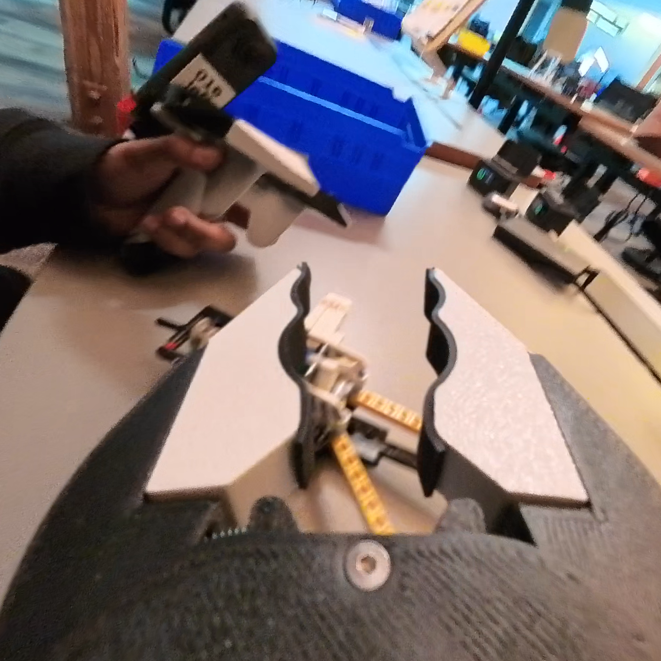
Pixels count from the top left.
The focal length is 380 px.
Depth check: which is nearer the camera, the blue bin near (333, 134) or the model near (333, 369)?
The closer one is the model.
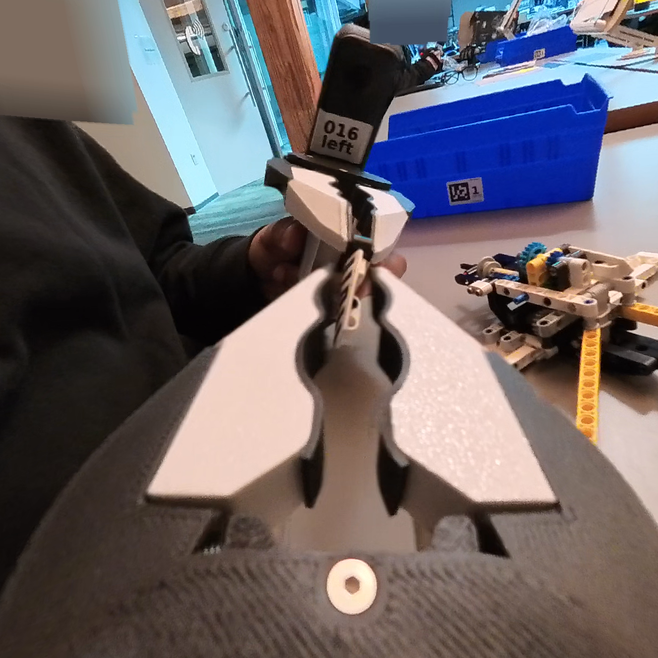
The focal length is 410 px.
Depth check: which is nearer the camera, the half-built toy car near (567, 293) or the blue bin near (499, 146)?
The closer one is the half-built toy car.
